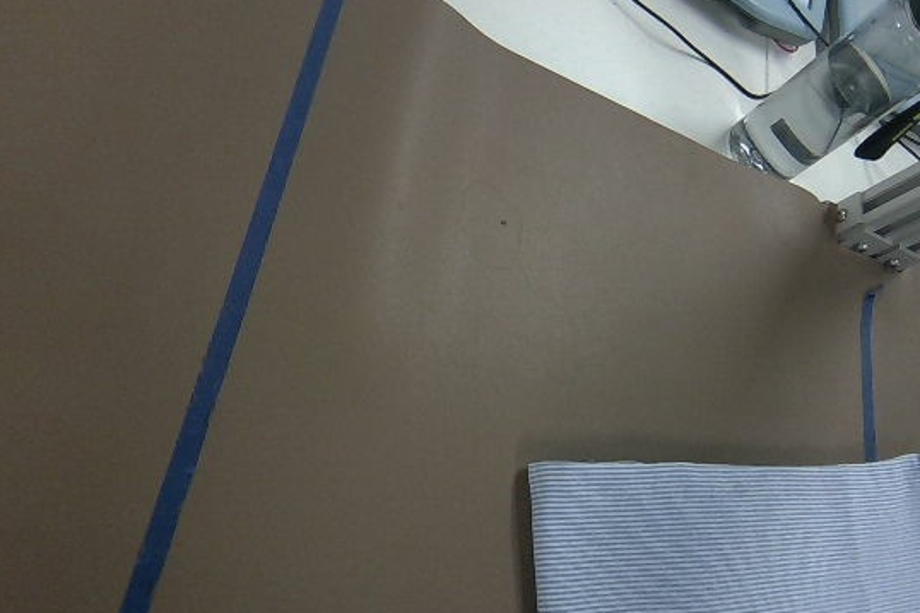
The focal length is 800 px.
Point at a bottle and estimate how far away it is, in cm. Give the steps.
Pixel: (908, 45)
Opposite edges: (850, 32), (907, 99)
Size in pixels = √((907 - 850)² + (99 - 32)²) = 88 px
Actual size ≈ 6.5 cm
Distance from the camera = focal length × actual size / size in pixels = 800 × 6.5 / 88 = 59.1 cm
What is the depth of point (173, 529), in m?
0.31
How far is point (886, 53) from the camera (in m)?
0.58
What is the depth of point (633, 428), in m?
0.43
